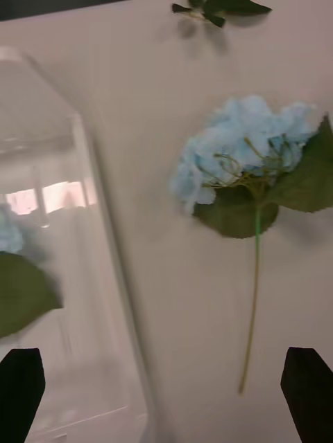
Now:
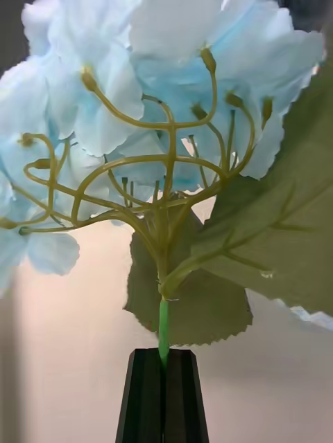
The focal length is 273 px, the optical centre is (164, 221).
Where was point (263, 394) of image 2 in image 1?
[274, 234]
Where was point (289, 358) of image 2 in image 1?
[293, 216]
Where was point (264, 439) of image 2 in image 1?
[270, 255]
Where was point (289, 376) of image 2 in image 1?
[291, 226]
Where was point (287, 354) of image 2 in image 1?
[292, 214]
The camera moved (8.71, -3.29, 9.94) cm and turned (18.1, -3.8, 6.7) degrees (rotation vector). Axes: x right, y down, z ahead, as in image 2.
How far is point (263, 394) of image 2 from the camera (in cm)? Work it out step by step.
Match in image 1: (274, 234)
Lens distortion: too large to triangulate
Depth by eye: about 20.5 cm
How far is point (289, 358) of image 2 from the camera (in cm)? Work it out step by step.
Match in image 1: (293, 216)
Lens distortion: small
Without the rotation = (293, 216) rotated by (-18.1, 3.8, -6.7) degrees = (325, 288)
Shift in y = 288 - 358 = -70 px
Pixels from centre = 288 - 221 = 67 px
Depth = (focal length * move down - pixels from centre * move ahead) / shift = (273 * (-3.29) - 67 * 9.94) / (-70) = (-898.17 - 665.98) / (-70) = -1564.15 / (-70) = 22.3 cm
